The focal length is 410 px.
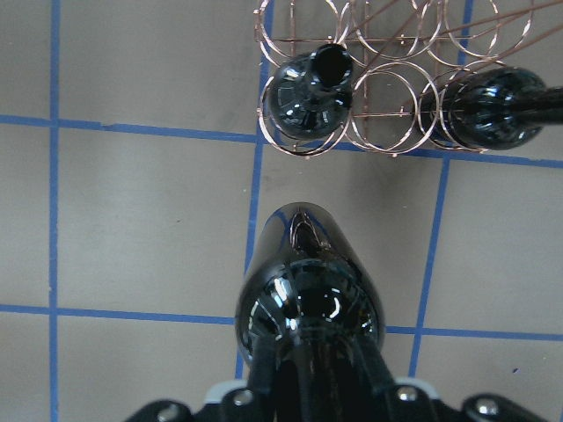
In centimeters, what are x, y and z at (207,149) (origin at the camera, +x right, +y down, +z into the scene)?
(-9.7, -7.1, 49.5)

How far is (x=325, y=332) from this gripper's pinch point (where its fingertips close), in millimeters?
14

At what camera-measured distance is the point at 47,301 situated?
51.6 centimetres

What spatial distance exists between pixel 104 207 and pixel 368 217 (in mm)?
329

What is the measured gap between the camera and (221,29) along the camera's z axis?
472 mm

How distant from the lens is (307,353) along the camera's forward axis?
154mm

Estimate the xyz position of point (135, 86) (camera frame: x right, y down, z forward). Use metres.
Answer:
(-0.177, -0.143, 0.477)

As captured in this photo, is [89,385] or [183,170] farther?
[89,385]

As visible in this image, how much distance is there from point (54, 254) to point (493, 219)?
1.841 feet

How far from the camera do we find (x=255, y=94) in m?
0.49

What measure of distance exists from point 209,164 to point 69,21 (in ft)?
0.74

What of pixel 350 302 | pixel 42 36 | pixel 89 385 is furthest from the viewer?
pixel 89 385

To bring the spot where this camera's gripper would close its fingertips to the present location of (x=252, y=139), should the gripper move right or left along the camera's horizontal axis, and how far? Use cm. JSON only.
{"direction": "left", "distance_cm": 5.3}

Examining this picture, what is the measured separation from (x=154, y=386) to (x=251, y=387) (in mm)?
495

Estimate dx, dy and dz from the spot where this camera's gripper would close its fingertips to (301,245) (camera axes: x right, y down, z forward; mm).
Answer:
(-3, -40, 62)

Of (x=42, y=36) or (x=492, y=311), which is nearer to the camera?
(x=42, y=36)

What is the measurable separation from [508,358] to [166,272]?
483 millimetres

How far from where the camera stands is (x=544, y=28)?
49.2cm

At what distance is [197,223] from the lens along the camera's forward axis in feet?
1.67

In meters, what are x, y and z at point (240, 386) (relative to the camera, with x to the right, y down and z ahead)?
(-0.014, 0.053, 0.121)

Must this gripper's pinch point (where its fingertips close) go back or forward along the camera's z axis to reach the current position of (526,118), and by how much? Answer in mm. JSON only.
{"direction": "forward", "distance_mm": 151}

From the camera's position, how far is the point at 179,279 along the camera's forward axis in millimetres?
520

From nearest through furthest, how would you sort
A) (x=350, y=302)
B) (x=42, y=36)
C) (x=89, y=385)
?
(x=350, y=302) → (x=42, y=36) → (x=89, y=385)

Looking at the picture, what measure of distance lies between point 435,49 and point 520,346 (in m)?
0.42

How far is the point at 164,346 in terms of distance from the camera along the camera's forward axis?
53.5 centimetres

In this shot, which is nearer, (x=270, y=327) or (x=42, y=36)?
(x=270, y=327)

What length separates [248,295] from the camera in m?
0.20
